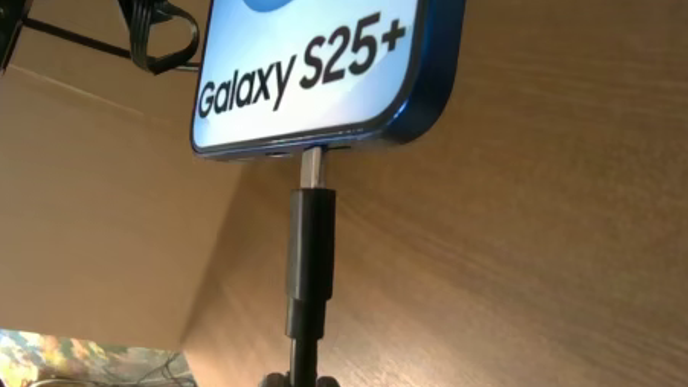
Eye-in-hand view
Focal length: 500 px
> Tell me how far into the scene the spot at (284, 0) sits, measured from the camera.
Somewhere near 9.4 centimeters.
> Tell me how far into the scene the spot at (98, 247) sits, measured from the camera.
Somewhere near 78.0 centimeters.
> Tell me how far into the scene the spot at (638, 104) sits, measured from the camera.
Somewhere near 36.2 centimeters.
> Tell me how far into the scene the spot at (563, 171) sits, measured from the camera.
Somewhere near 39.1 centimeters.
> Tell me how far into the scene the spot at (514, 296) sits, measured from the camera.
Somewhere near 39.2 centimeters.
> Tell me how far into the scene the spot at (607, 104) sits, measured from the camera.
Somewhere near 38.0 centimeters.
